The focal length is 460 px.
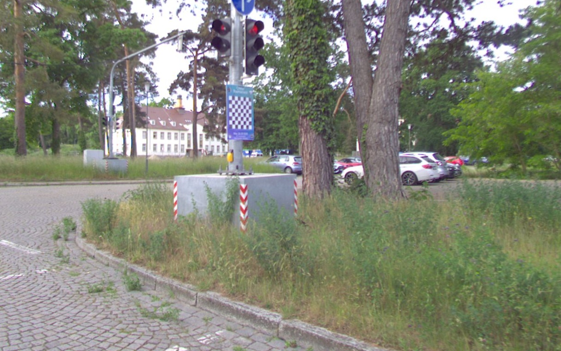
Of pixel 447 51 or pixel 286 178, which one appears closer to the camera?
pixel 286 178

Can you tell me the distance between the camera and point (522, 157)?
27877mm

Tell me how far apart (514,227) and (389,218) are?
6.69ft

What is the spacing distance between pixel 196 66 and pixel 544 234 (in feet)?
117

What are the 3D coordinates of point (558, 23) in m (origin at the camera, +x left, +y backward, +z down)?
(-14.33, -25.87, -7.77)

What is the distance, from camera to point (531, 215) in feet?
24.5

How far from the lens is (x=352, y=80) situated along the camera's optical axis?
34.7 feet

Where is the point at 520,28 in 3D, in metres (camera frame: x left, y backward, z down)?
(-6.86, -14.23, -4.16)

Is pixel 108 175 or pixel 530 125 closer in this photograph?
pixel 108 175

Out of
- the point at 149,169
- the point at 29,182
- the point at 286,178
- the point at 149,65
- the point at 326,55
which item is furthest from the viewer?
the point at 149,65

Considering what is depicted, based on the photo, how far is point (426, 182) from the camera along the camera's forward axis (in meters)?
10.5

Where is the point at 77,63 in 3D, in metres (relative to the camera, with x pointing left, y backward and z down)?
(16.29, -34.87, -8.69)

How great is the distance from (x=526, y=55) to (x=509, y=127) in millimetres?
4626

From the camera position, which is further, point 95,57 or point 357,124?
point 95,57

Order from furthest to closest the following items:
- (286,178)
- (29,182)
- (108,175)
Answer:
(108,175), (29,182), (286,178)

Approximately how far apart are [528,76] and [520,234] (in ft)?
74.2

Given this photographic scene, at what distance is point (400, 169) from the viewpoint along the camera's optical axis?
33.1ft

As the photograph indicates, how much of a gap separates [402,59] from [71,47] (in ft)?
103

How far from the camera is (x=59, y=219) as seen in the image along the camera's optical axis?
10.5m

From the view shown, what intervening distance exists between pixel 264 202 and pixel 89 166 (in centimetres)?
2369

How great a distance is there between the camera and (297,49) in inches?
385

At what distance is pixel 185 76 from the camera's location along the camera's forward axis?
4071cm

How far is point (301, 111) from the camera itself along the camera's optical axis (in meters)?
9.90
